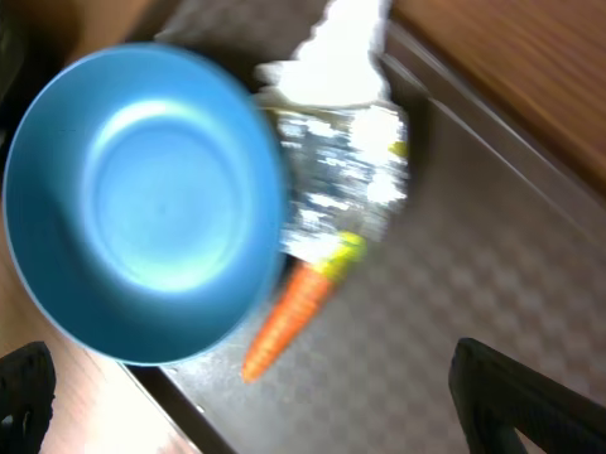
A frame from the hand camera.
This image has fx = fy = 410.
If the arm jogs its gripper a bit to the left in the camera image, does that move it toward or away from the carrot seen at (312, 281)?
away from

Which image half, left or right, should the arm drop a lid in so it shares a side with the wide blue bowl seen at (147, 199)?
left

